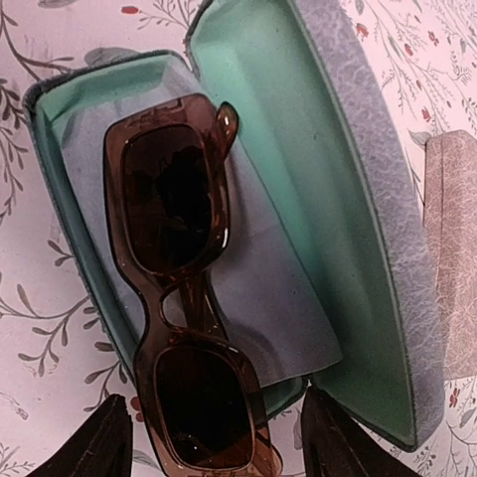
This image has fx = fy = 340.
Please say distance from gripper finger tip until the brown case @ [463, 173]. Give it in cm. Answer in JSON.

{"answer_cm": 19.2}

